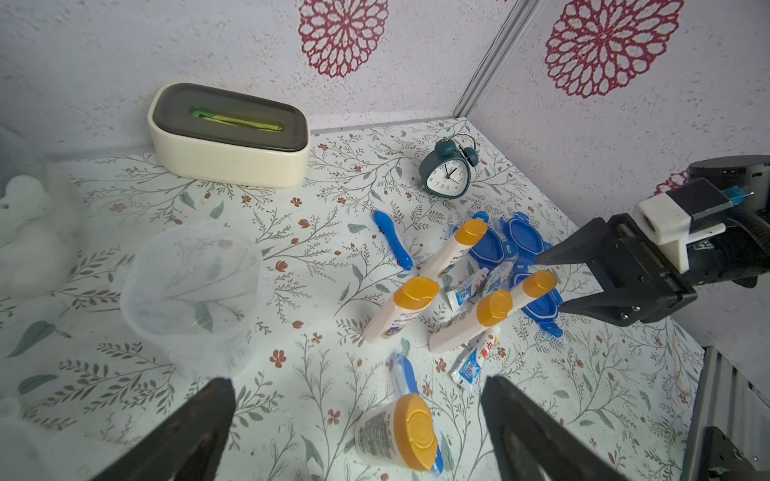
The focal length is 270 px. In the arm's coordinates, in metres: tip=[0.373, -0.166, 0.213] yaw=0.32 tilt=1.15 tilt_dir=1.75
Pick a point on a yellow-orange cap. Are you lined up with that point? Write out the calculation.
Yellow-orange cap: pixel (413, 418)
Going straight down, the gripper lands at: (303, 436)
Gap right in the picture ~ 0.062 m
Gap up in the picture ~ 0.004 m
Picture right, in the arm's axes = (cos(yaw), sin(yaw)) = (cos(0.32), sin(0.32)) = (0.949, 0.315)
Picture up, in the arm's axes = (-sin(yaw), cos(yaw)) = (-0.315, 0.949)
Move = gap right * picture right + gap up * picture up = 0.062 * (0.949, 0.315) + 0.004 * (-0.315, 0.949) = (0.058, 0.023) m
New position = tip + move = (0.373, -0.166) + (0.058, 0.023) = (0.431, -0.143) m
Length of the move = sqrt(0.058**2 + 0.023**2) = 0.062 m
Lined up (within 0.02 m)? 0.062 >= 0.02, so no
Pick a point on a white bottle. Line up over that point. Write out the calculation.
White bottle: pixel (413, 298)
Going straight down, the gripper lands at: (303, 436)
Gap right in the picture ~ 0.072 m
Gap up in the picture ~ 0.090 m
Picture right, in the arm's axes = (cos(yaw), sin(yaw)) = (cos(0.32), sin(0.32)) = (0.949, 0.315)
Picture up, in the arm's axes = (-sin(yaw), cos(yaw)) = (-0.315, 0.949)
Move = gap right * picture right + gap up * picture up = 0.072 * (0.949, 0.315) + 0.090 * (-0.315, 0.949) = (0.040, 0.108) m
New position = tip + move = (0.373, -0.166) + (0.040, 0.108) = (0.413, -0.058) m
Length of the move = sqrt(0.040**2 + 0.108**2) = 0.115 m
Lined up before the move (within 0.02 m)? 0.115 >= 0.02, so no
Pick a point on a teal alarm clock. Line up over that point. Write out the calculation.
Teal alarm clock: pixel (445, 167)
Going straight down, the gripper lands at: (303, 436)
Gap right in the picture ~ 0.193 m
Gap up in the picture ~ 0.370 m
Picture right, in the arm's axes = (cos(yaw), sin(yaw)) = (cos(0.32), sin(0.32)) = (0.949, 0.315)
Picture up, in the arm's axes = (-sin(yaw), cos(yaw)) = (-0.315, 0.949)
Move = gap right * picture right + gap up * picture up = 0.193 * (0.949, 0.315) + 0.370 * (-0.315, 0.949) = (0.067, 0.412) m
New position = tip + move = (0.373, -0.166) + (0.067, 0.412) = (0.440, 0.246) m
Length of the move = sqrt(0.067**2 + 0.412**2) = 0.417 m
Lined up before the move (within 0.02 m)? 0.417 >= 0.02, so no
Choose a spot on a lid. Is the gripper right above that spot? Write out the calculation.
Lid: pixel (201, 112)
Going straight down, the gripper lands at: (303, 436)
Gap right in the picture ~ -0.179 m
Gap up in the picture ~ 0.313 m
Picture right, in the arm's axes = (cos(yaw), sin(yaw)) = (cos(0.32), sin(0.32)) = (0.949, 0.315)
Picture up, in the arm's axes = (-sin(yaw), cos(yaw)) = (-0.315, 0.949)
Move = gap right * picture right + gap up * picture up = -0.179 * (0.949, 0.315) + 0.313 * (-0.315, 0.949) = (-0.268, 0.241) m
New position = tip + move = (0.373, -0.166) + (-0.268, 0.241) = (0.105, 0.075) m
Length of the move = sqrt((-0.268)**2 + 0.241**2) = 0.360 m
Lined up (within 0.02 m)? 0.360 >= 0.02, so no
